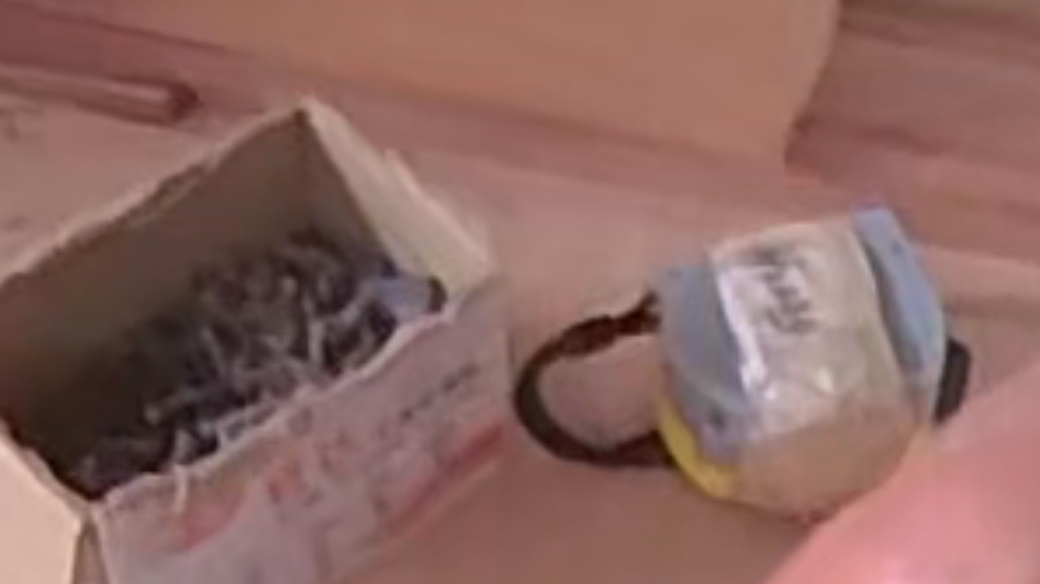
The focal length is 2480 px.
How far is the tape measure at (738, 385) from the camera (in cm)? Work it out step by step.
Endpoints: (545, 453), (913, 244)
Actual span ≈ 9.4 cm
Span in the image = √((913 - 545)² + (453 - 244)²) = 423 px
Distance from the camera = focal length × actual span / span in the image = 2480 × 9.4 / 423 = 55.1 cm
